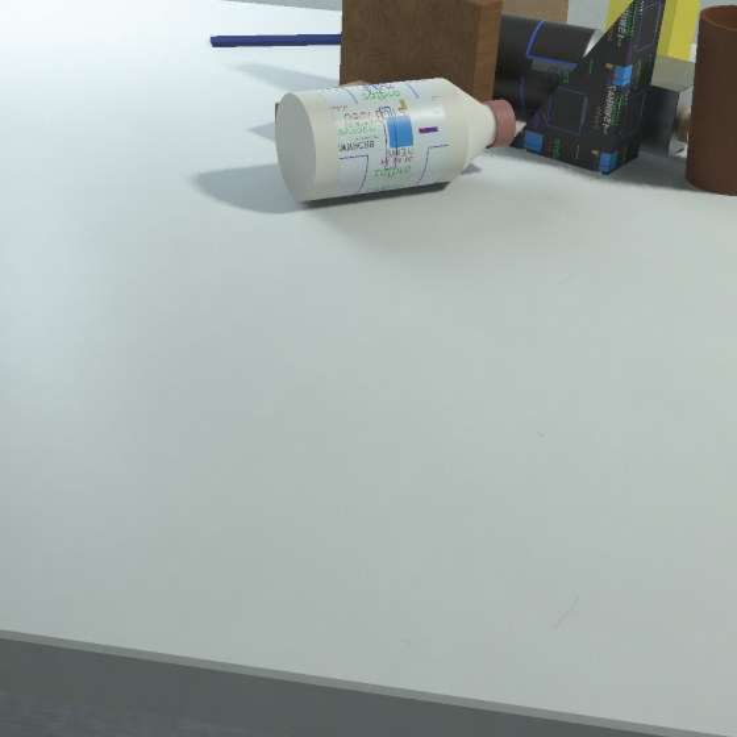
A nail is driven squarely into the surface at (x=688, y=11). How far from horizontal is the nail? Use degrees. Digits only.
0

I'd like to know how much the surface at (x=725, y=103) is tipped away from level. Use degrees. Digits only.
84

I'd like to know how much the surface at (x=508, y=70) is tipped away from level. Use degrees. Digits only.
85

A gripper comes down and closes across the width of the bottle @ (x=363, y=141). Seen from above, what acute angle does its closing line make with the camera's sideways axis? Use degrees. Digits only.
63

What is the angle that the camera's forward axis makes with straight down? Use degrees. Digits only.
59

